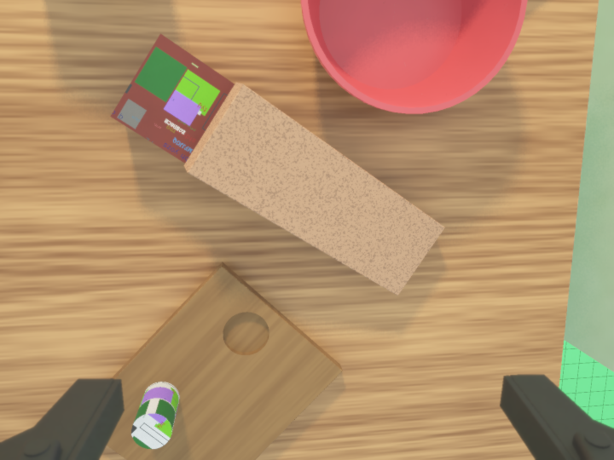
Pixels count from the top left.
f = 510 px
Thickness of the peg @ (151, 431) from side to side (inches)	1.0
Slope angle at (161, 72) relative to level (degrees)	0
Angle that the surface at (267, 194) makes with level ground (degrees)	13
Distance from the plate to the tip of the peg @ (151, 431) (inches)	1.7
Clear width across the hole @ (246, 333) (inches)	1.3
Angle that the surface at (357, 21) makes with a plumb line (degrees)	90
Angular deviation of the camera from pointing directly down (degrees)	13
